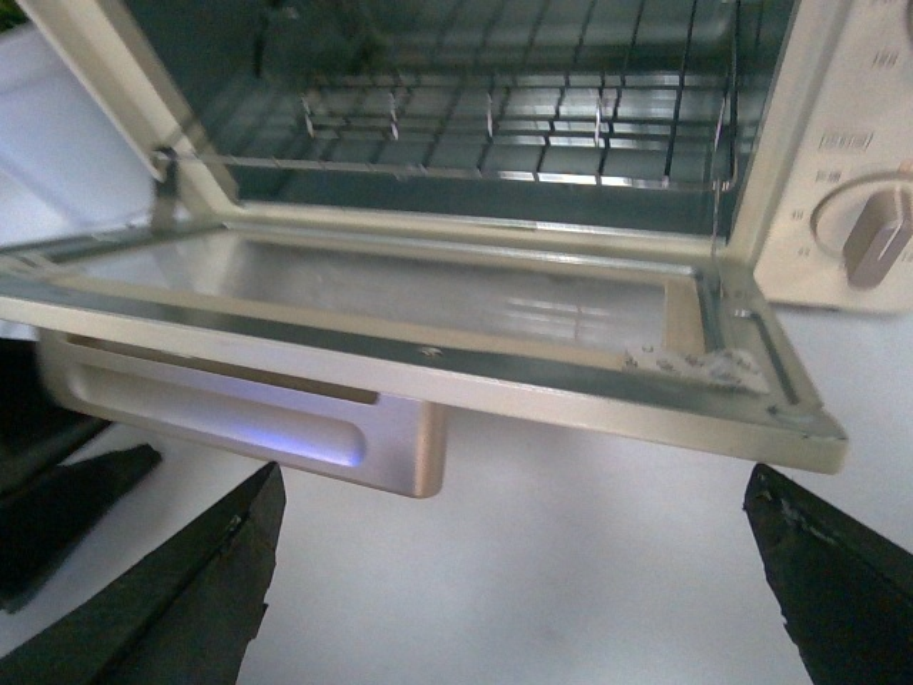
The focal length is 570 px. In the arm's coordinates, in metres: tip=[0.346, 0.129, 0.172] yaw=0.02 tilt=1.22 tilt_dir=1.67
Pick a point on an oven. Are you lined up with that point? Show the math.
Oven: at (591, 239)
Going straight down, the gripper lands at: (550, 647)
Gap right in the picture ~ 0.035 m
Gap up in the picture ~ 0.144 m
Picture right, in the arm's axes = (cos(yaw), sin(yaw)) = (cos(0.02), sin(0.02)) = (1.000, 0.020)
Picture up, in the arm's axes = (-sin(yaw), cos(yaw)) = (-0.020, 1.000)
Move = gap right * picture right + gap up * picture up = 0.035 * (1.000, 0.020) + 0.144 * (-0.020, 1.000) = (0.032, 0.145) m
Target = tip + move = (0.346, 0.129) + (0.032, 0.145) = (0.378, 0.274) m
Length of the move = sqrt(0.032**2 + 0.145**2) = 0.148 m
Lined up (within 0.02 m)? 0.148 >= 0.02, so no
